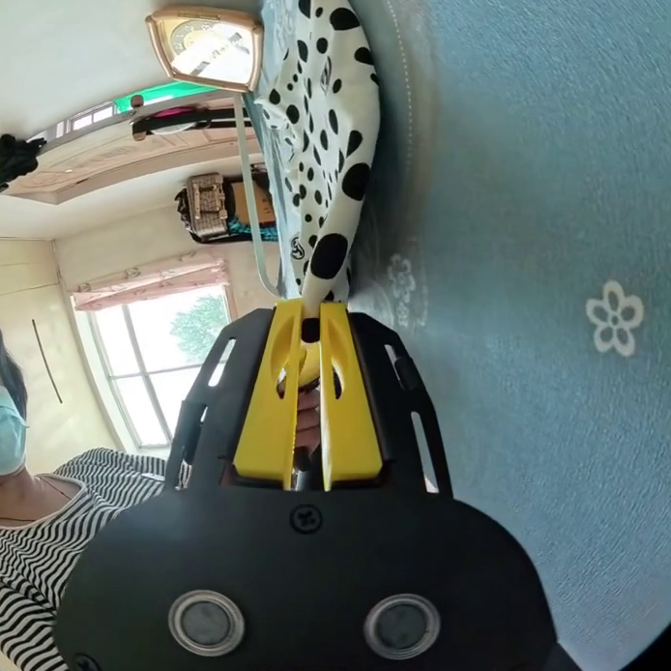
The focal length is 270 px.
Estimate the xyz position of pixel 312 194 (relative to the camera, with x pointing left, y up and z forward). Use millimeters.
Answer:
(28, 188, 333)

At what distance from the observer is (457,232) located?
140mm

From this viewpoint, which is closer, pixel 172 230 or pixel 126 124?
pixel 126 124

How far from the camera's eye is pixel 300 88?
0.849 feet

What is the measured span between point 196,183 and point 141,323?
2.272 m

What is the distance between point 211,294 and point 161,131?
2.557 meters

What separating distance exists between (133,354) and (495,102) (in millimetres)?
4463

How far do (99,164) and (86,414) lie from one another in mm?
3522

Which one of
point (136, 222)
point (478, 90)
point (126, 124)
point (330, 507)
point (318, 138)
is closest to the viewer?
point (330, 507)

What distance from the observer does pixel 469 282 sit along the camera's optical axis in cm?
14.1

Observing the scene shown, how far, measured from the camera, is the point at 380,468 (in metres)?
0.065

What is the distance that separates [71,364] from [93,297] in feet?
3.478

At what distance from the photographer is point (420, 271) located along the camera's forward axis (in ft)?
0.616

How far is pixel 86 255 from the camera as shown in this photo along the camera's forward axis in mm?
2506

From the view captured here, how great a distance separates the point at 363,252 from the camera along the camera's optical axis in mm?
275

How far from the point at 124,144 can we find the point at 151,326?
9.044ft

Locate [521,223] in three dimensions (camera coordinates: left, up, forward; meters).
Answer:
(-0.082, 0.046, 0.096)

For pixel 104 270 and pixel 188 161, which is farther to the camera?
pixel 104 270

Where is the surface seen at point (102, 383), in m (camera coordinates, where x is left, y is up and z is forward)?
(3.560, -0.830, 3.186)

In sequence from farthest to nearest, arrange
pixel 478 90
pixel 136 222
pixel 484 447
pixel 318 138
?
pixel 136 222 → pixel 318 138 → pixel 484 447 → pixel 478 90

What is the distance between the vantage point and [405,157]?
0.163 meters

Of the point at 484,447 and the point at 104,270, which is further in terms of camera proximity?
the point at 104,270

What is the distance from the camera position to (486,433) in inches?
5.59
